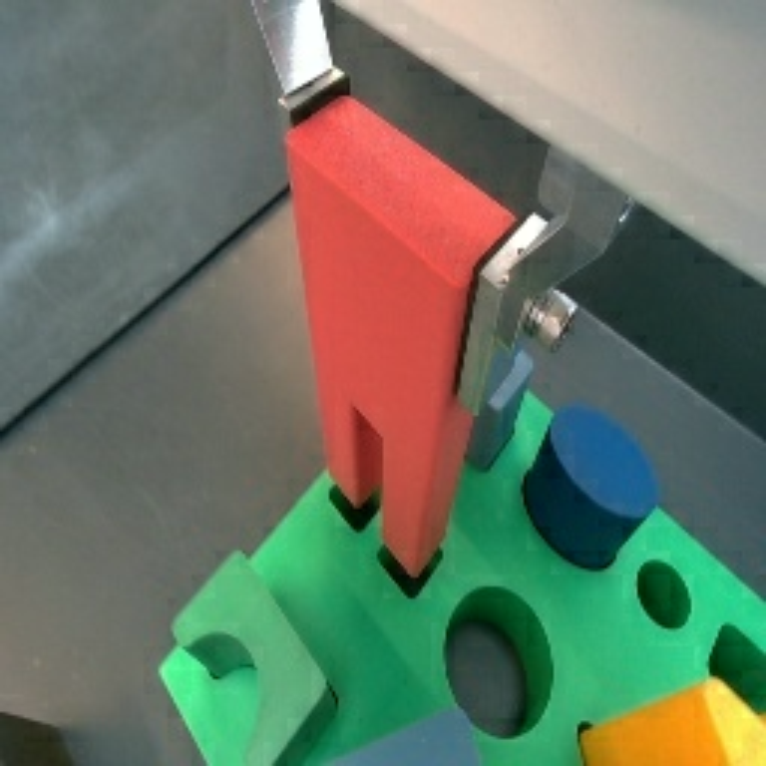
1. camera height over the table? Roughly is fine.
30 centimetres
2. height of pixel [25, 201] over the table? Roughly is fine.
7 centimetres
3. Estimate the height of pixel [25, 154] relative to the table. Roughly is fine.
9 centimetres
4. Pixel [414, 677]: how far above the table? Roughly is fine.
5 centimetres
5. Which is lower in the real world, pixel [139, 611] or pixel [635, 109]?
Pixel [139, 611]
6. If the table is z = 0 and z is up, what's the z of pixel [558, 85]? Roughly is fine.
26 centimetres
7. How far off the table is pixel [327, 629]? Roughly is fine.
5 centimetres
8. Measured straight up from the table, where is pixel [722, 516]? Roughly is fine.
0 centimetres
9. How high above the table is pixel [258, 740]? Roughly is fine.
10 centimetres
